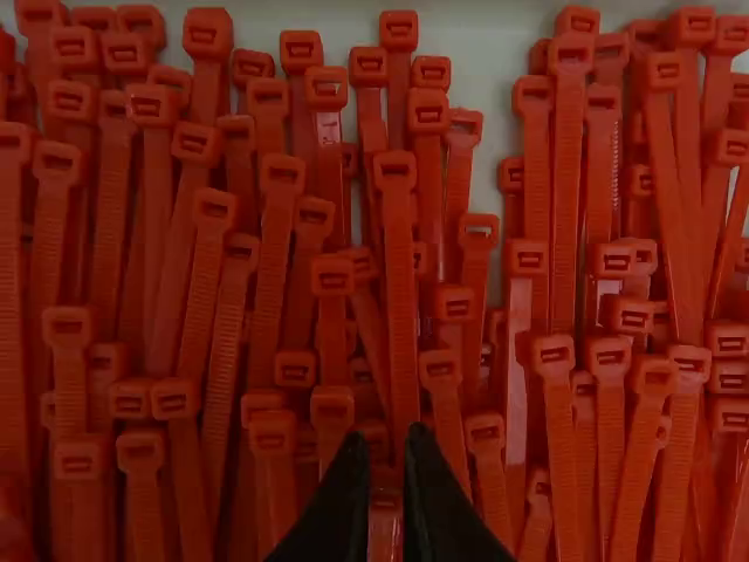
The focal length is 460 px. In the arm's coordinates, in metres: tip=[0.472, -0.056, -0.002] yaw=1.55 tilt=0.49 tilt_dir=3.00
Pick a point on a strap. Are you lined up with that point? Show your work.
Strap: pixel (399, 24)
Going straight down, the gripper lands at: (384, 440)
Offset right in the picture ~ 0.004 m
Offset up in the picture ~ 0.096 m
Picture right, in the arm's axes = (cos(yaw), sin(yaw)) = (cos(1.55), sin(1.55)) = (0.021, 1.000)
Picture up, in the arm's axes = (-sin(yaw), cos(yaw)) = (-1.000, 0.021)
Move = offset right * picture right + offset up * picture up = 0.004 * (0.021, 1.000) + 0.096 * (-1.000, 0.021) = (-0.096, 0.006) m
Goal = tip + move = (0.472, -0.056) + (-0.096, 0.006) = (0.376, -0.050) m
Distance to move = sqrt((-0.096)**2 + 0.006**2) = 0.096 m
Lined up (within 0.02 m)? 0.096 >= 0.02, so no
